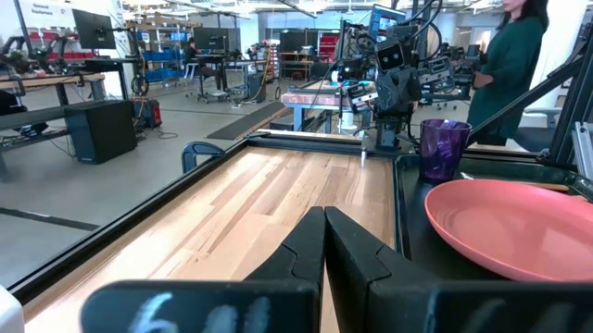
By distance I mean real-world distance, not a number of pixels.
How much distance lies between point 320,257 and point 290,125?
2.564 metres

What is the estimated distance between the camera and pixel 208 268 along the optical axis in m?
0.362

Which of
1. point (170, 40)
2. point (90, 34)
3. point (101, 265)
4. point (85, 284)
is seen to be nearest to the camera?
point (85, 284)

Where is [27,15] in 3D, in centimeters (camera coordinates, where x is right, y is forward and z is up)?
(-317.2, 348.7, 180.2)

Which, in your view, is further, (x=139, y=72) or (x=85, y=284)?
(x=139, y=72)

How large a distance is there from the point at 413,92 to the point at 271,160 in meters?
0.344

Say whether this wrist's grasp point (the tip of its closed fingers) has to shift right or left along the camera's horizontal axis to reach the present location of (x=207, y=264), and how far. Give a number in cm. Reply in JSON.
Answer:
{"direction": "left", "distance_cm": 12.3}

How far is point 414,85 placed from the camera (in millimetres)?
533

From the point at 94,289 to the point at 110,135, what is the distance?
11.013ft

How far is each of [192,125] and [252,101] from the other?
1.481 meters

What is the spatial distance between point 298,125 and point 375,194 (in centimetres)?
126.2

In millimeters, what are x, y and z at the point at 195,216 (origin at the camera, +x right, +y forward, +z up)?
(-164, 474, -76)

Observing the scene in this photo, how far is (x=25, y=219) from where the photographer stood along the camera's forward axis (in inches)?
82.46

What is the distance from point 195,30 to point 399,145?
5088 mm

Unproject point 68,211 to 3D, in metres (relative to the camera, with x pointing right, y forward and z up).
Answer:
(-1.709, 2.203, -0.315)

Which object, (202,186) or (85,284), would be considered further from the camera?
(202,186)

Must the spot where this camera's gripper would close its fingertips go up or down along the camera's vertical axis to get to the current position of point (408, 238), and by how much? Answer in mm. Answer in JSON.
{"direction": "down", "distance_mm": 78}

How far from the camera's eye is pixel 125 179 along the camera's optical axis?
2.719 meters

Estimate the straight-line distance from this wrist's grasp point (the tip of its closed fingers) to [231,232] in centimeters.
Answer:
34.8

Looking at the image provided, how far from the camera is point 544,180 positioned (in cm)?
62.0

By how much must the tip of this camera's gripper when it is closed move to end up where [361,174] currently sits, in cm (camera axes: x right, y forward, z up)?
(12.4, 52.9, 0.8)

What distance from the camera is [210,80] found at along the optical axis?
5757mm

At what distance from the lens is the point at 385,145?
0.735 meters

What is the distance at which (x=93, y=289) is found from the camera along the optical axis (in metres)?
0.329

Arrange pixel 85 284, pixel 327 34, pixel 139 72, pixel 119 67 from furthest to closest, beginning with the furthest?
pixel 327 34, pixel 139 72, pixel 119 67, pixel 85 284

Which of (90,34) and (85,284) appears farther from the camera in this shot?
(90,34)

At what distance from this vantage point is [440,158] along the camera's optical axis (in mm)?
584
